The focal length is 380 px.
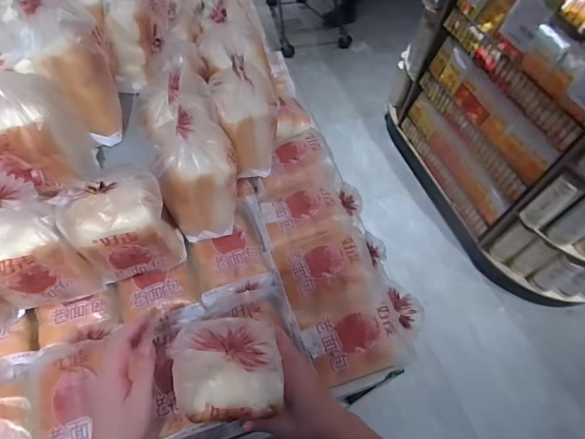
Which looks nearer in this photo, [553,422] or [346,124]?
[553,422]

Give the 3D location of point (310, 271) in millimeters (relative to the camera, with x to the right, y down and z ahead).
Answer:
(34, 96, 700)

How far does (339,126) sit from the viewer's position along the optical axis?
211.8 cm

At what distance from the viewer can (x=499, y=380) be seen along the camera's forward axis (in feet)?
5.014

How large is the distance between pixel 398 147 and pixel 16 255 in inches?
77.23

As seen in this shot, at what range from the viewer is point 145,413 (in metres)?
0.405

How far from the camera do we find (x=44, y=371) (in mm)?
573

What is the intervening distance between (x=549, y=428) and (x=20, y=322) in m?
1.770

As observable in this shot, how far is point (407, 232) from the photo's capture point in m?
1.745

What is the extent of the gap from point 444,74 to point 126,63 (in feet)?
4.682

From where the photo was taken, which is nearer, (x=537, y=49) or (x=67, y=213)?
(x=67, y=213)

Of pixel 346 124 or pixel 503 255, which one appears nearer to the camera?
pixel 503 255

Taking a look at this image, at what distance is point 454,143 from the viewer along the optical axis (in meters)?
1.712

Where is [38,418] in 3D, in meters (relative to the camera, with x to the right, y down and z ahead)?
(-0.372, 0.291, 0.548)

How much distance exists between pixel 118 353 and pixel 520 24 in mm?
1550

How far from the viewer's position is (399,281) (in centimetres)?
178.9

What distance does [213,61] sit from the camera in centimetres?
77.7

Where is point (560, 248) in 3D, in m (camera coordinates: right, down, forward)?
(0.997, 0.109, 1.421)

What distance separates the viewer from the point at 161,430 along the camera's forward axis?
1.793ft

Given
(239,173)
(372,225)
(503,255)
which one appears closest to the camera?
(239,173)

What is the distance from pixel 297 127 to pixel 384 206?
102.6 centimetres

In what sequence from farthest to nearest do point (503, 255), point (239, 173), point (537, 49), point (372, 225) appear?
point (372, 225) > point (503, 255) > point (537, 49) > point (239, 173)

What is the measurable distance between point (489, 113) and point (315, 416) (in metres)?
1.426
